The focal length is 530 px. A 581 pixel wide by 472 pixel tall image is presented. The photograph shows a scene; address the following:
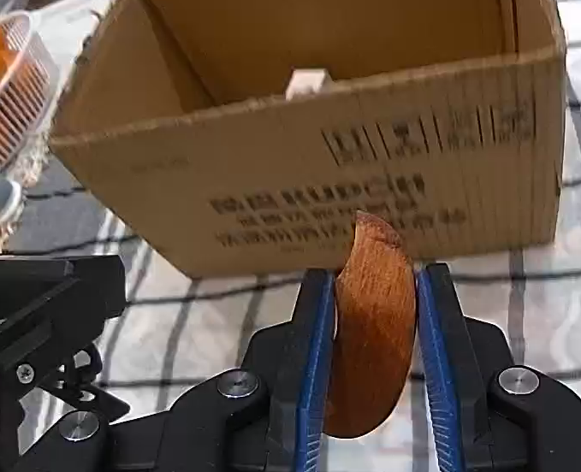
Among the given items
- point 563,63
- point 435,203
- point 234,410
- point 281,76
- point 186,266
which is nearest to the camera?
point 234,410

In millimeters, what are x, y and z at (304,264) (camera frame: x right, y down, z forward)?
(8, 17, 310)

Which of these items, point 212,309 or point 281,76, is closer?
point 212,309

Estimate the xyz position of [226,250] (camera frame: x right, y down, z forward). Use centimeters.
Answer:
(-3.7, 0.9, 30.4)

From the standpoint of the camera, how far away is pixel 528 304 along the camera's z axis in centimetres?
26.1

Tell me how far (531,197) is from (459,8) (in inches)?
5.71

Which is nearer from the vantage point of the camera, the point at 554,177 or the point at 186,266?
the point at 554,177

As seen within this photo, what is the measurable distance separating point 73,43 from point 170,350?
47.5 cm

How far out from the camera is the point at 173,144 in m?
0.216

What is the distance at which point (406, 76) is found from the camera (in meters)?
0.169

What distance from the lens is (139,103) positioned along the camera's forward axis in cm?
30.5

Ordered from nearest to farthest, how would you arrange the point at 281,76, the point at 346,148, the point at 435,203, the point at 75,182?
the point at 346,148 → the point at 435,203 → the point at 281,76 → the point at 75,182

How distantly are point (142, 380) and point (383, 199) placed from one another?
203 millimetres

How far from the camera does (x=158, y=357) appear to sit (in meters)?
0.334

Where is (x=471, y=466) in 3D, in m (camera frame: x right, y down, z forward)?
(0.024, 0.034, 0.068)

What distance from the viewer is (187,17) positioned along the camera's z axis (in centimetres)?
32.7

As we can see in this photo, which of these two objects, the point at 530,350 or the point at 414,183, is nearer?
the point at 414,183

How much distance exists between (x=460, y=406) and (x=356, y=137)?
139 mm

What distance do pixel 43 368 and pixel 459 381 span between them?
3.97 inches

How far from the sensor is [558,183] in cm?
21.6

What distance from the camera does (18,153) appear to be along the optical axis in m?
0.528

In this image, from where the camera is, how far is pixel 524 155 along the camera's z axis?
0.197 metres

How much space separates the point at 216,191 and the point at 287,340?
0.157m
